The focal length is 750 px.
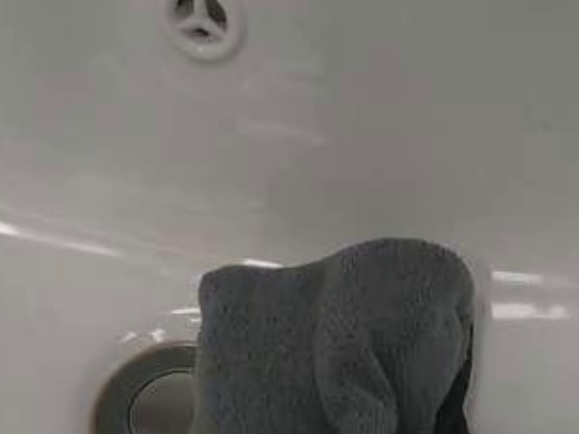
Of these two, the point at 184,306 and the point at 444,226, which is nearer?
the point at 444,226

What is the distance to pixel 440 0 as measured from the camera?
0.22 m

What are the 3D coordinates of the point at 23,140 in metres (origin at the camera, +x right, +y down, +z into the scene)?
(-0.101, -0.028, 0.292)

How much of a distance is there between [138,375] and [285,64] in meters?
0.12

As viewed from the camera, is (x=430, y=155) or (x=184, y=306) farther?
(x=184, y=306)

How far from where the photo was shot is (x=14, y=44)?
274 millimetres

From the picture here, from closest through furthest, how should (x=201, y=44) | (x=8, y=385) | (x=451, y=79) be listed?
(x=451, y=79) < (x=201, y=44) < (x=8, y=385)

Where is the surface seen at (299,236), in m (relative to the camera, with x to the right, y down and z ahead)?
(0.004, 0.008, 0.279)

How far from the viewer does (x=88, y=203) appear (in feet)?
0.98

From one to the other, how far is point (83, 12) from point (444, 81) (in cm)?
12.2

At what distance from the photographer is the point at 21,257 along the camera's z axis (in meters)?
0.30

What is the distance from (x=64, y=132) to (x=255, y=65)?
83 mm

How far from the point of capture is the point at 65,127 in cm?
28.6

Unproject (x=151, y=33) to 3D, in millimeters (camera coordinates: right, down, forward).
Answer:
(-45, -60, 255)

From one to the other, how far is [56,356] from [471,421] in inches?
6.11

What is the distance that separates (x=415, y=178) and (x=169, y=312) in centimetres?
10.8

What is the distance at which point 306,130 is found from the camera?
257 mm

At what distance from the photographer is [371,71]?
239 mm

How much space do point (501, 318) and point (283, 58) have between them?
11.3cm

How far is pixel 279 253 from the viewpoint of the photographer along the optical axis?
0.933 ft

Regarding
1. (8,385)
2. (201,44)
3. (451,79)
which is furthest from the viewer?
(8,385)

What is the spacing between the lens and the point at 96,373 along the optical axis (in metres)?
0.28

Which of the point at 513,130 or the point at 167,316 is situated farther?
the point at 167,316
